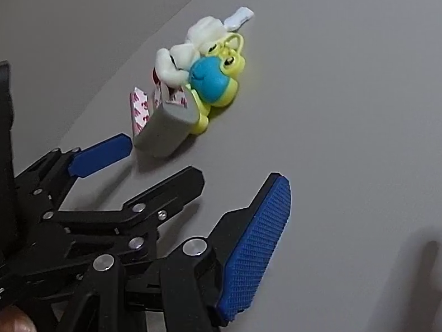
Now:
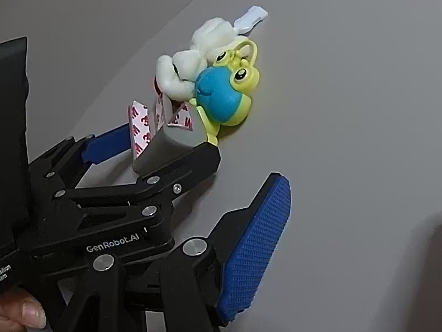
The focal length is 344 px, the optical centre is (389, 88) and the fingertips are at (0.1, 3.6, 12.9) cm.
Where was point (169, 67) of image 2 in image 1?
[167, 58]
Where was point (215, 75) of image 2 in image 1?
[207, 64]
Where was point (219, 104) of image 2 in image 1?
[210, 87]
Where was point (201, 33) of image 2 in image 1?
[195, 29]
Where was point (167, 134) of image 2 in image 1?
[166, 109]
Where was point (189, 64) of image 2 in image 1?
[184, 55]
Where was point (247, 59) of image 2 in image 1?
[235, 49]
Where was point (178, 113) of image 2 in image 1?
[175, 95]
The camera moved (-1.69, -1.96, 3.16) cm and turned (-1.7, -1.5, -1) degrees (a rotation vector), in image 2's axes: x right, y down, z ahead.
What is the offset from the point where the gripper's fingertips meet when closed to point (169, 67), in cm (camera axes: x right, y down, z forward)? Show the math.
Match in image 1: (167, 58)
Lens distortion: too large to triangulate
Depth by eye ~ 21.1 cm
Right of the camera ~ -15.9 cm
Down from the camera ~ -1.5 cm
From the fingertips = (right, down, depth) - fingertips = (-15.9, -1.5, 21.1) - (0.1, 3.6, 12.9) = (-16.0, -5.1, 8.2) cm
Between the fingers? no
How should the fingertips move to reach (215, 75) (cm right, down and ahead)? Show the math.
Match in image 1: (207, 64)
Lens distortion: too large to triangulate
Depth by eye ~ 19.9 cm
Right of the camera ~ -11.1 cm
Down from the camera ~ -0.8 cm
From the fingertips = (right, down, depth) - fingertips = (-11.1, -0.8, 19.9) - (0.1, 3.6, 12.9) = (-11.2, -4.4, 7.0) cm
Between the fingers? no
